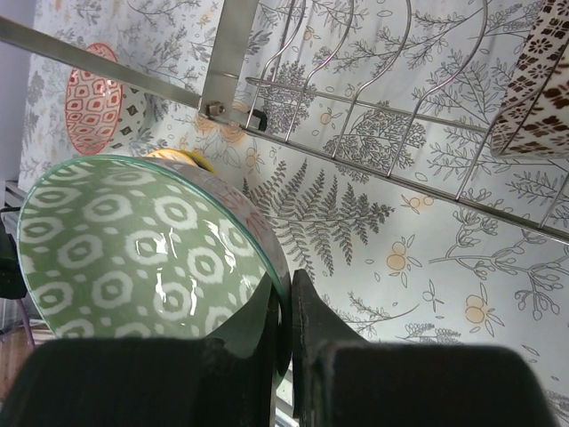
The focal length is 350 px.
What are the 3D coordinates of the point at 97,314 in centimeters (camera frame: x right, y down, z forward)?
(-9.4, 4.8, 17.1)

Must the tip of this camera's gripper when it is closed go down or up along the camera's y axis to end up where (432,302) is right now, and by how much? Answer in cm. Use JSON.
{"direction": "down", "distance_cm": 3.8}

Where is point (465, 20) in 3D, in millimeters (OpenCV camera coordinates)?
(112, -124, 217)

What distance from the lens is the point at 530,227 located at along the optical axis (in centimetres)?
19.9

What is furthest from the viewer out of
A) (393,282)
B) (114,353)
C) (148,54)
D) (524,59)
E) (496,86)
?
(148,54)

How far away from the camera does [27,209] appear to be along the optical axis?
5.41 inches

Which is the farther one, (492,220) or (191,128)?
(191,128)

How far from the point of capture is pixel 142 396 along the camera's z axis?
0.03 meters

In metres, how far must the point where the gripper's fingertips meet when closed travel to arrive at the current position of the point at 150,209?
0.07

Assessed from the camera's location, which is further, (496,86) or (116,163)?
(496,86)

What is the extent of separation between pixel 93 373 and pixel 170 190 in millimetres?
138

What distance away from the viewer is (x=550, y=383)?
19.4 centimetres

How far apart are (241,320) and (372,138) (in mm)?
205

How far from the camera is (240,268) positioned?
0.17 m

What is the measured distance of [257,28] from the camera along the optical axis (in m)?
0.31

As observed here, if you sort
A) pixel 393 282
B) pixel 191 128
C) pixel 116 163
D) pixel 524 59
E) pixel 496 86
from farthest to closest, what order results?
pixel 191 128, pixel 393 282, pixel 496 86, pixel 524 59, pixel 116 163

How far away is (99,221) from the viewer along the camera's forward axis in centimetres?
16.5

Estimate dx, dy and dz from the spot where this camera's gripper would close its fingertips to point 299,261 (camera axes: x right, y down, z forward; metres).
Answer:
(0.010, 0.018, 0.140)

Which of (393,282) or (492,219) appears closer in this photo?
(492,219)

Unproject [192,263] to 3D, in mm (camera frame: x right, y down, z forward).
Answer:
(-50, 24, 182)

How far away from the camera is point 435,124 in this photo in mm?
228

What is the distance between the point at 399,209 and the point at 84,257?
19.3 cm

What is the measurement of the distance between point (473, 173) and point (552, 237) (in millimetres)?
55

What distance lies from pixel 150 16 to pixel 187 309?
372 mm

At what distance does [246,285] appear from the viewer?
0.17 m

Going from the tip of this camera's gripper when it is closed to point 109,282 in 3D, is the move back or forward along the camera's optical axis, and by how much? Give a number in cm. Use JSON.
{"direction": "forward", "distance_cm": 2.6}

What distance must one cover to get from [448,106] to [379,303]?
5.59 inches
